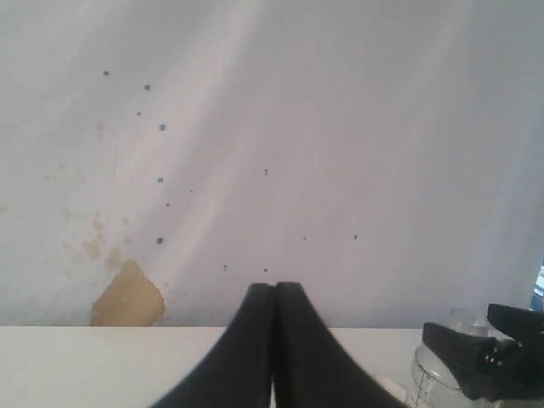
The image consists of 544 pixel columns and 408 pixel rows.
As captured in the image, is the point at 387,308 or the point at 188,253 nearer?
the point at 188,253

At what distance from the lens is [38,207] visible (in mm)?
708

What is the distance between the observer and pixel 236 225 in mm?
794

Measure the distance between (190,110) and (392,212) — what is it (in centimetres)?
41.2

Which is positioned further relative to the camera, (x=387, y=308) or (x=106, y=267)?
(x=387, y=308)

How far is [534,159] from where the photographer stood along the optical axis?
2.909 ft

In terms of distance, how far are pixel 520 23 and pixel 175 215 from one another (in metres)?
0.675

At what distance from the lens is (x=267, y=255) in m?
0.828

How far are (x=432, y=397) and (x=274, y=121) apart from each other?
0.459 metres

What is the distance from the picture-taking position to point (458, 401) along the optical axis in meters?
0.442

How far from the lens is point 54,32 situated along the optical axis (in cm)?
63.7

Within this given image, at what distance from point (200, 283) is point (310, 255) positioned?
0.203m

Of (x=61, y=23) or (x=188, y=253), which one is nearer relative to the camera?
(x=61, y=23)

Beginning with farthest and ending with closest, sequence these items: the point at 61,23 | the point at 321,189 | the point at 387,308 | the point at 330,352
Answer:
the point at 387,308, the point at 321,189, the point at 61,23, the point at 330,352

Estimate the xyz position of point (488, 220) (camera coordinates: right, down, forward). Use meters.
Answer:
(0.419, 0.031, 0.911)

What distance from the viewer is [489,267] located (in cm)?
94.8

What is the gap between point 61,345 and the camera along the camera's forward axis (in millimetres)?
693

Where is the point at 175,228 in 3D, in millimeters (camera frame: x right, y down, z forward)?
(-161, 41, 770)

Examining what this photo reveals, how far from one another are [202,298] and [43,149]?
0.356 meters

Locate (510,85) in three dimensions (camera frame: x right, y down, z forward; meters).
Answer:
(0.424, -0.212, 0.827)

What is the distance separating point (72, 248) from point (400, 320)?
628 mm

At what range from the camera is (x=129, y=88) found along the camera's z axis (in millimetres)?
684

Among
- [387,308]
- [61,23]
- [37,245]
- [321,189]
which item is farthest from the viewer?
[387,308]
